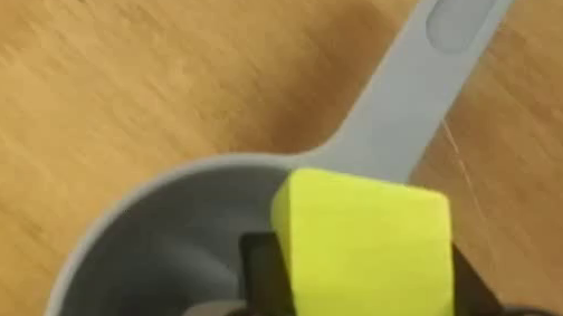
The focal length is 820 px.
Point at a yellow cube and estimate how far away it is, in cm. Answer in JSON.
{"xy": [371, 265], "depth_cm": 14.8}
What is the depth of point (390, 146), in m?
0.182
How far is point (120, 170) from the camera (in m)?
0.231
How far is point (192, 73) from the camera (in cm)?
23.6
